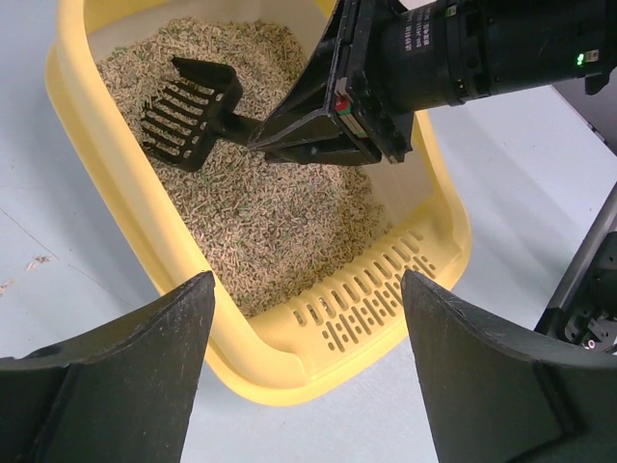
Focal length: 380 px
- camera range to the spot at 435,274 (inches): 12.9
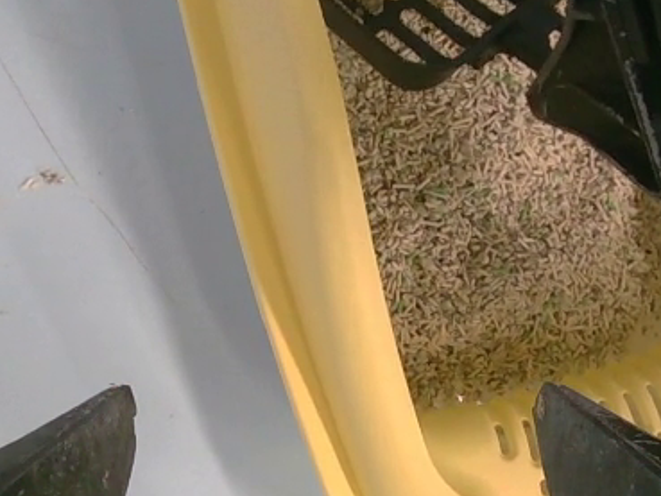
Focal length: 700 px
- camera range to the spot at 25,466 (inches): 3.8
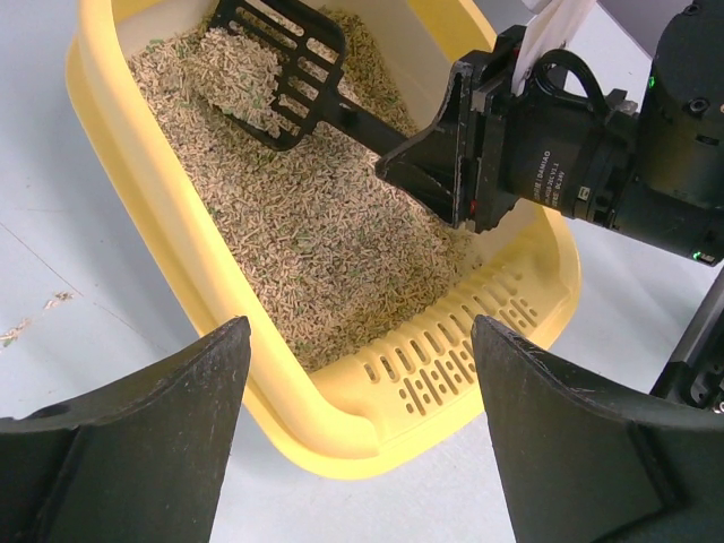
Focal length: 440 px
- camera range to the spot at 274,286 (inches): 13.2
